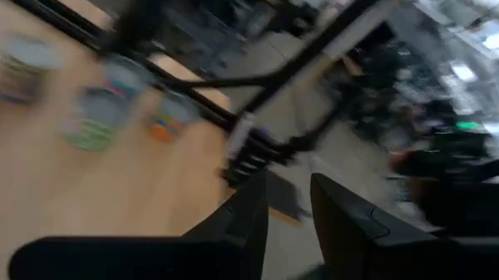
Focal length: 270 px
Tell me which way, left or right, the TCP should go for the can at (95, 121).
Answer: Left for the can at (95, 121).
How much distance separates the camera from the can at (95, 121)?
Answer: The camera is 12.5 inches from the can at (95, 121).
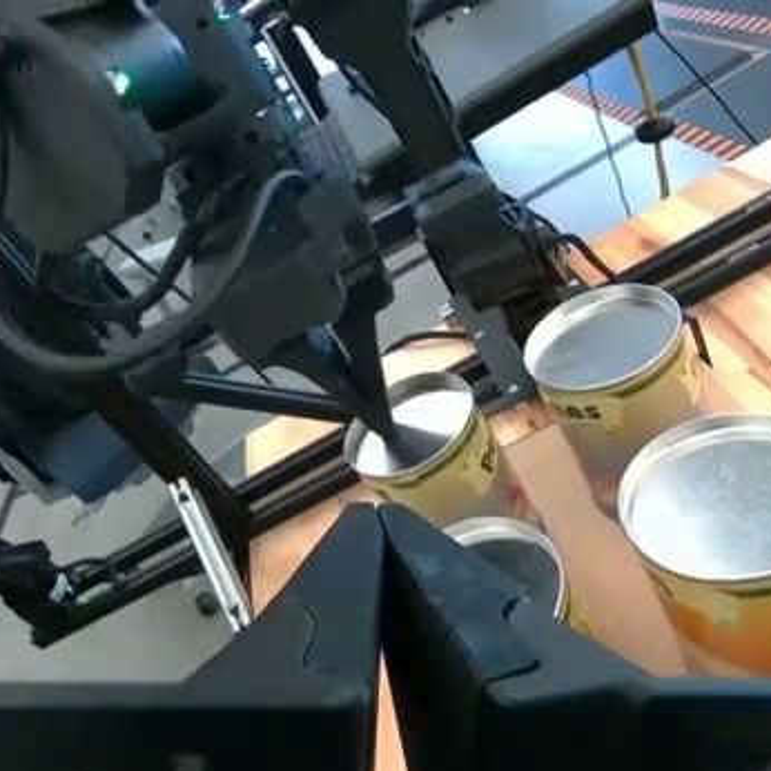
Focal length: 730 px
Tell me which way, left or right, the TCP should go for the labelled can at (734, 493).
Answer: Right for the labelled can at (734, 493).
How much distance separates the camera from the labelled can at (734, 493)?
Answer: The camera is 9.3 inches from the labelled can at (734, 493).
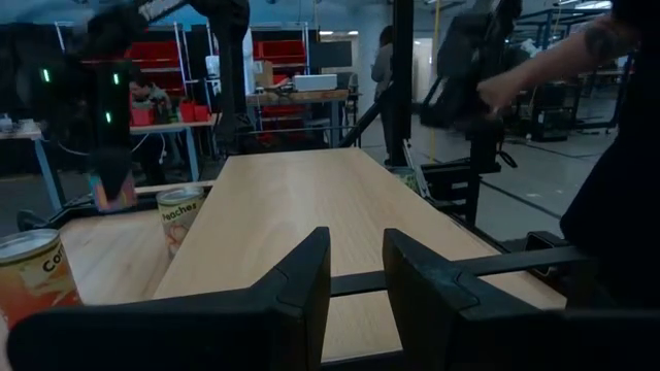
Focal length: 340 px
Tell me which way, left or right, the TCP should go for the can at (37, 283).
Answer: Left for the can at (37, 283).
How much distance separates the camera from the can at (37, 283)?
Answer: The camera is 13.9 inches from the can at (37, 283).
